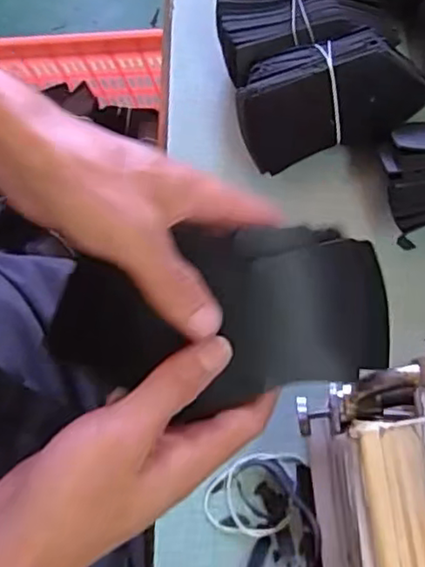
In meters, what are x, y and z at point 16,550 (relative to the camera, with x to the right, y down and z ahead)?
(-0.072, 0.100, 0.285)

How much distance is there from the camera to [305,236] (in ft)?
1.023

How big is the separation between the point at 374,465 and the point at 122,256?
0.155 meters

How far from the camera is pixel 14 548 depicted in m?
0.285

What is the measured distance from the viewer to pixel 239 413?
0.328 metres

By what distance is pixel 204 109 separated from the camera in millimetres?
554

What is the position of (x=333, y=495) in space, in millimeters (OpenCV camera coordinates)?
(81, 131, 417)

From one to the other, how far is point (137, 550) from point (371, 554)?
198 millimetres

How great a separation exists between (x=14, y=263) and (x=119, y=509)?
0.827 feet

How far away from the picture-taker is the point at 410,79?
42.8cm

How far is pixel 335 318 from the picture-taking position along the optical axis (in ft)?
1.047

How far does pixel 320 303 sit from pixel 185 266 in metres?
0.072

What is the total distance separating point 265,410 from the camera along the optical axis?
0.336m

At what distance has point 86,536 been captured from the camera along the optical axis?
0.943 feet

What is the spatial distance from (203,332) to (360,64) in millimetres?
239

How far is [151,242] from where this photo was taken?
0.287 metres

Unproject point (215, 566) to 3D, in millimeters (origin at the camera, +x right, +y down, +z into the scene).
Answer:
(8, 172, 437)
